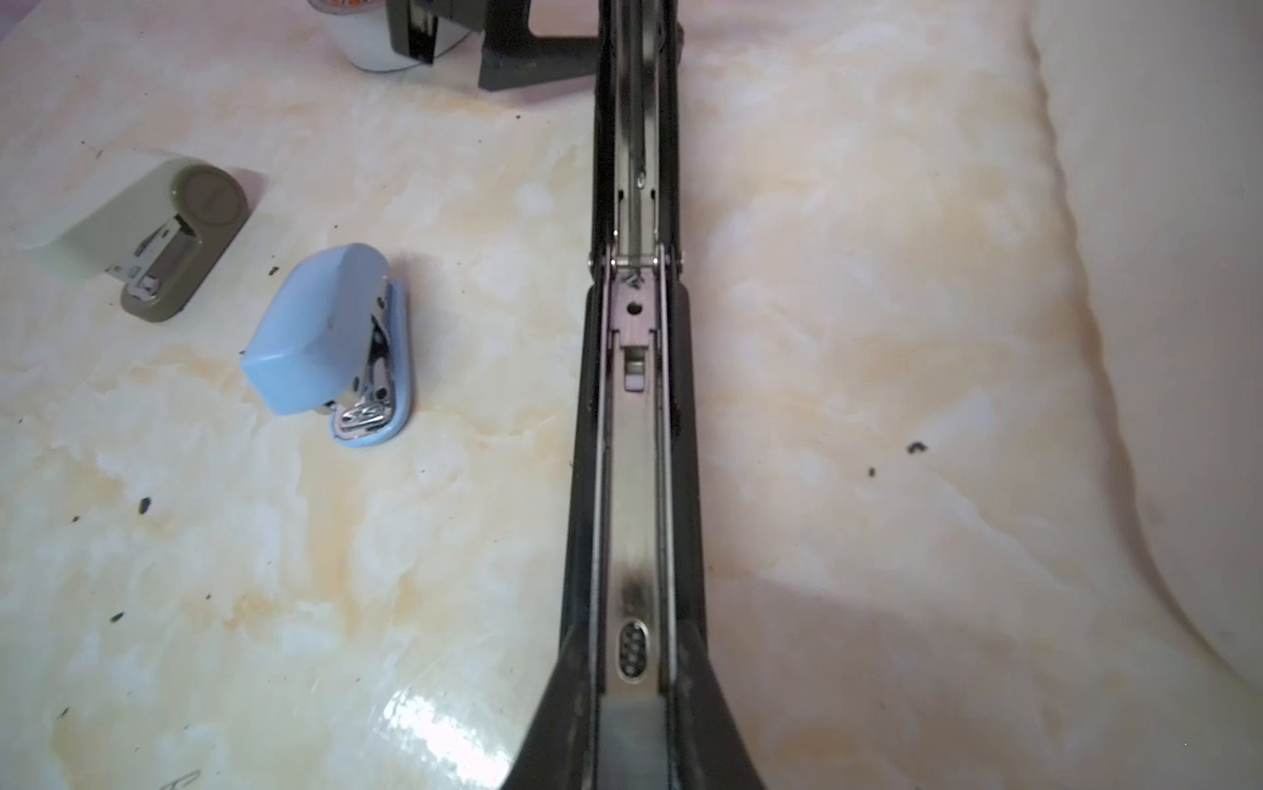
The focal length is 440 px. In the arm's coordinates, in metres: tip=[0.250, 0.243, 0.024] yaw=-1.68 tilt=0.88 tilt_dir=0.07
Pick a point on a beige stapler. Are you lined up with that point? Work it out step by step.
Beige stapler: at (147, 226)
Spot straight below the gripper: (622, 648)
Offset right in the picture ≈ -0.191 m
Offset up in the picture ≈ 0.137 m
Picture right, in the arm's axes = (cos(yaw), sin(yaw)) = (cos(-1.68), sin(-1.68)) = (-0.109, -0.994)
Picture up, in the arm's axes = (-sin(yaw), cos(yaw)) = (0.994, -0.109)
Move = offset right * picture right + offset up * picture up = -0.191 * (-0.109, -0.994) + 0.137 * (0.994, -0.109) = (0.157, 0.175) m
Goal = tip + move = (0.250, 0.243) + (0.157, 0.175) = (0.407, 0.418) m
Distance to move = sqrt(0.157^2 + 0.175^2) = 0.235 m
Lined up (within 0.02 m)? 0.235 >= 0.02, so no
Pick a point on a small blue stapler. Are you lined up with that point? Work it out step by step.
Small blue stapler: at (326, 360)
Spot straight below the gripper: (622, 648)
Offset right in the picture ≈ -0.079 m
Offset up in the picture ≈ 0.065 m
Picture right, in the arm's axes = (cos(yaw), sin(yaw)) = (cos(-1.68), sin(-1.68)) = (-0.109, -0.994)
Picture up, in the arm's axes = (-sin(yaw), cos(yaw)) = (0.994, -0.109)
Move = offset right * picture right + offset up * picture up = -0.079 * (-0.109, -0.994) + 0.065 * (0.994, -0.109) = (0.073, 0.071) m
Goal = tip + move = (0.250, 0.243) + (0.073, 0.071) = (0.323, 0.314) m
Distance to move = sqrt(0.073^2 + 0.071^2) = 0.102 m
Lined up (within 0.02 m)? 0.102 >= 0.02, so no
